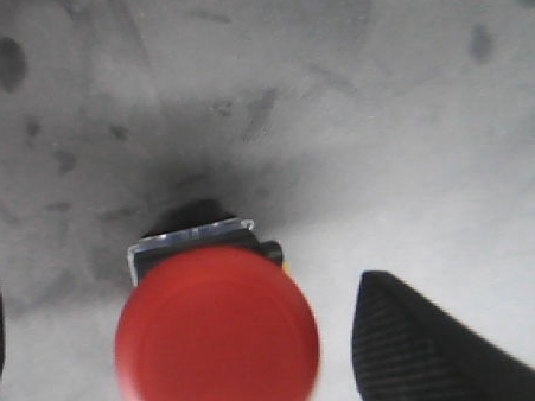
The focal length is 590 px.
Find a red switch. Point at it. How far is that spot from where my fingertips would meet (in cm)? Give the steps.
Where the fingertips would meet: at (183, 314), depth ≈ 12.0 cm
Red switch: at (217, 343), depth ≈ 10.9 cm
Forward = object depth - fingertip depth = 10.9 - 12.0 = -1.1 cm
Right of the fingertips ≈ 0.6 cm
Down from the fingertips ≈ 0.2 cm
Total distance = sqrt(forward^2 + right^2 + down^2) = sqrt((-1.1)^2 + 0.6^2 + 0.2^2) = 1.3 cm
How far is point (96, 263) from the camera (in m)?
0.19
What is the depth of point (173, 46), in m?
0.19
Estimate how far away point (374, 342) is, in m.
0.11
